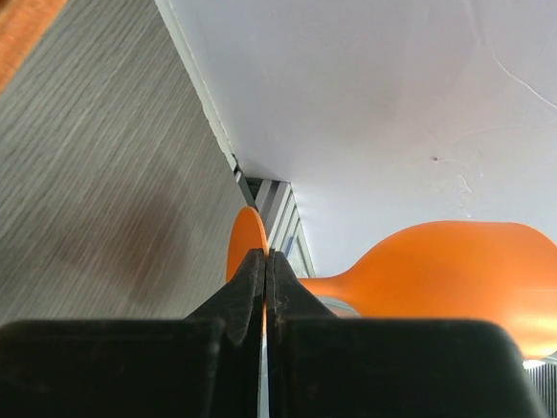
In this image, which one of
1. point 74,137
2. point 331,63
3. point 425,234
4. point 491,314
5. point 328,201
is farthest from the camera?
point 328,201

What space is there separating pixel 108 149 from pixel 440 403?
0.147 meters

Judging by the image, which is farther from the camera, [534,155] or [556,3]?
[534,155]

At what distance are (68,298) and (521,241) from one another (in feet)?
0.695

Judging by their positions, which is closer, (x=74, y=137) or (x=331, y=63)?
(x=74, y=137)

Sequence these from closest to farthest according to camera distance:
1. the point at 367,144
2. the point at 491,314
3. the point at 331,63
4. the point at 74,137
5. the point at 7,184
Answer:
the point at 7,184 → the point at 74,137 → the point at 491,314 → the point at 331,63 → the point at 367,144

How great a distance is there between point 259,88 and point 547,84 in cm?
17.9

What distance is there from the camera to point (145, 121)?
16.4 centimetres

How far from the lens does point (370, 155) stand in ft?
1.022

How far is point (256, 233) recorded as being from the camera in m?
0.159

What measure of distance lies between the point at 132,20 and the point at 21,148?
69 mm

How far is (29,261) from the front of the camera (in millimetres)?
121

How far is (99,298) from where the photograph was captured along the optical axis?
0.509 ft

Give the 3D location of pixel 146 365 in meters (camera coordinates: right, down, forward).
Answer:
(-0.011, 0.013, 0.031)

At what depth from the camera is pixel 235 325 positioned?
75 mm

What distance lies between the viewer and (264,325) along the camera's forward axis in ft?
0.309

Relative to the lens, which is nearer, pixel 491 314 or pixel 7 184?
pixel 7 184

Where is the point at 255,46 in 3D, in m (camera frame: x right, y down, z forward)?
(-0.015, -0.106, 0.246)

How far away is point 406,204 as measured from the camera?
1.182 ft

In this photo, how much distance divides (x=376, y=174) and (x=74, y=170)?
0.257 meters

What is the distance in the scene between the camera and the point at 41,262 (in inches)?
4.95

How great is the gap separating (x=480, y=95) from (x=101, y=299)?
238 mm

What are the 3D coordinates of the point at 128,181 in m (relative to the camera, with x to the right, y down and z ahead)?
(-0.064, -0.012, 0.161)
